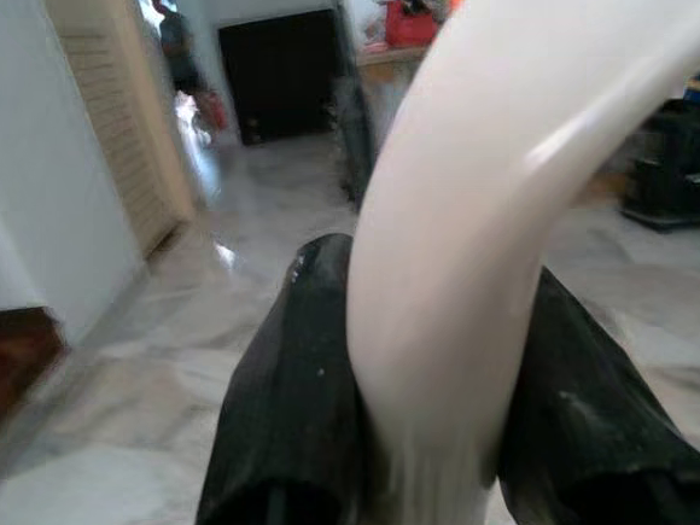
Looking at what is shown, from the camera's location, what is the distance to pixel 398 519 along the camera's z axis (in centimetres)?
6.8

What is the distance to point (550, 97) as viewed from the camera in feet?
0.225

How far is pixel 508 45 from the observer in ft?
0.232

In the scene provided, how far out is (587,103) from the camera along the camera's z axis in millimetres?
68

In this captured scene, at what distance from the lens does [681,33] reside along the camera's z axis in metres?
0.066

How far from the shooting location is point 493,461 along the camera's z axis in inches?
2.73

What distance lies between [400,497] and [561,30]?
6.8 cm

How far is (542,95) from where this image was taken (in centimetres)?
6.9

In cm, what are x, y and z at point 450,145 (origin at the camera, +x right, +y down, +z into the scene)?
(1.5, -1.8, 7.5)

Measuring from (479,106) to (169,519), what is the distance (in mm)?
1057

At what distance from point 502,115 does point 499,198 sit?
0.47 inches

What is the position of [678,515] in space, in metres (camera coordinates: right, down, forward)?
(0.046, 0.036, 0.068)

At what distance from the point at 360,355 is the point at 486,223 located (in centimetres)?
2.8

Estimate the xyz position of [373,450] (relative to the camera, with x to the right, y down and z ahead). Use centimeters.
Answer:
(0.3, 2.5, 6.4)

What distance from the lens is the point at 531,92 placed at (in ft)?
0.227

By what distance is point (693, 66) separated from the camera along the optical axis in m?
0.071
